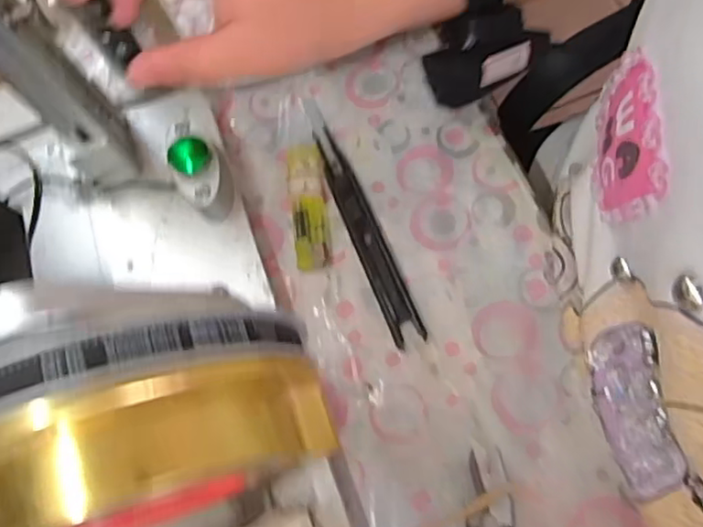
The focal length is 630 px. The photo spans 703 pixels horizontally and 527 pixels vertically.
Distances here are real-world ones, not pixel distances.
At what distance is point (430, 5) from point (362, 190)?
117 mm

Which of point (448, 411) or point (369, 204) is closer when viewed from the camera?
point (448, 411)

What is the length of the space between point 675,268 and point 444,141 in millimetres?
186

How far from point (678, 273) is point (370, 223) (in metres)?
0.185

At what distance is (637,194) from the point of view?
9.64 inches

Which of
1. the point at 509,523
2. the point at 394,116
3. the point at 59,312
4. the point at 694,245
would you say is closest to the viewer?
the point at 59,312

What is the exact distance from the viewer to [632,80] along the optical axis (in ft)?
0.774

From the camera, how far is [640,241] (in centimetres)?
25.2

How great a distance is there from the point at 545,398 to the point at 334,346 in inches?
4.53

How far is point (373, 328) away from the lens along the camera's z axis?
0.352m

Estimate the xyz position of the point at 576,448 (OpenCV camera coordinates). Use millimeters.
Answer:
(114, 93, 320)

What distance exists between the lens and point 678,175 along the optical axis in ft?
0.722

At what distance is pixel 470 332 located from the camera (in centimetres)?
34.4

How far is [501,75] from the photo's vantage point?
1.107ft

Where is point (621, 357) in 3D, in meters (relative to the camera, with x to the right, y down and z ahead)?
(0.124, 0.043, 0.288)

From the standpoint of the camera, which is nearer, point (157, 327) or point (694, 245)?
point (157, 327)

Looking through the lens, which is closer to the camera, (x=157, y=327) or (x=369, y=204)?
(x=157, y=327)

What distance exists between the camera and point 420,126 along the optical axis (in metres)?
0.390

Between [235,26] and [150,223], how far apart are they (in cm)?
14.2

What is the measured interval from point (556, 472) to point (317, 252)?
0.174 m

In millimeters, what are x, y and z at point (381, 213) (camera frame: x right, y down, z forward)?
(18, -30, 377)

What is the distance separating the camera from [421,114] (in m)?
0.392

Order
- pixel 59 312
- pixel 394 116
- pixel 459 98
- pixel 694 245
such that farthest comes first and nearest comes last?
pixel 394 116 > pixel 459 98 > pixel 694 245 > pixel 59 312
